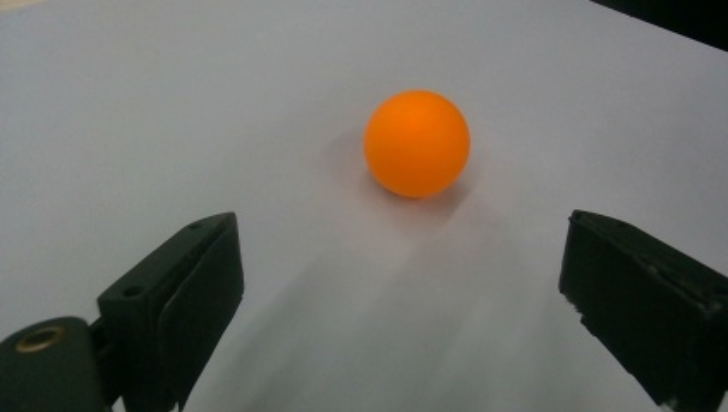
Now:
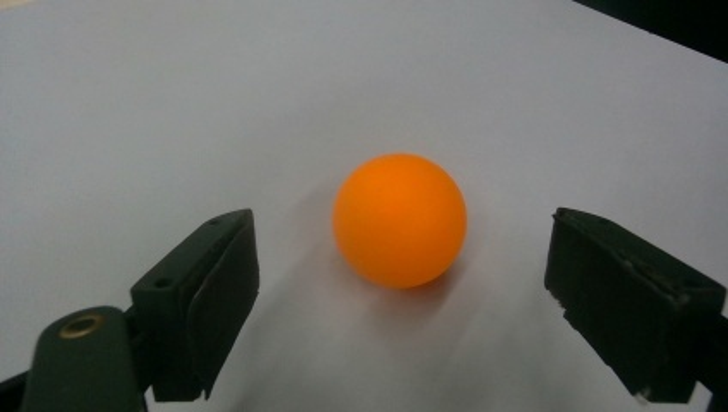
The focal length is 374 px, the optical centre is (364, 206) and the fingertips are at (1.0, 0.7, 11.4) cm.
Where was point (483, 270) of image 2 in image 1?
[484, 192]
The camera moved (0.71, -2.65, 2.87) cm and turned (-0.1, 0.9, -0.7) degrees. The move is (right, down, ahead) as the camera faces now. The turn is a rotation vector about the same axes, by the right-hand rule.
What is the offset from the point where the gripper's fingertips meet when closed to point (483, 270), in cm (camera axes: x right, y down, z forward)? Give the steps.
Same point in image 1: (484, 192)
Lens distortion: small
Corrected for the turn = (484, 192) rotated by (0.1, -0.9, 0.7) degrees = (478, 193)
Disparity in y = 193 - 270 = -77 px
Pixels from centre = 193 - 206 = -13 px
Depth = (focal length * move down - pixels from centre * move ahead) / disparity = (374 * (-2.65) - (-13) * 2.87) / (-77) = (-991.1 - (-37.31)) / (-77) = -953.79 / (-77) = 12.4 cm
Right of the camera = (x - centre x) * depth / focal length = (483 - 364) * 12.4 / 374 = 3.9 cm
Down from the camera = (y - centre y) * depth / focal length = (270 - 206) * 12.4 / 374 = 2.1 cm
From the fingertips = (right, down, depth) - fingertips = (3.9, 2.1, 12.4) - (1.0, 0.7, 11.4) = (2.9, 1.4, 1.0) cm
Between the fingers? maybe
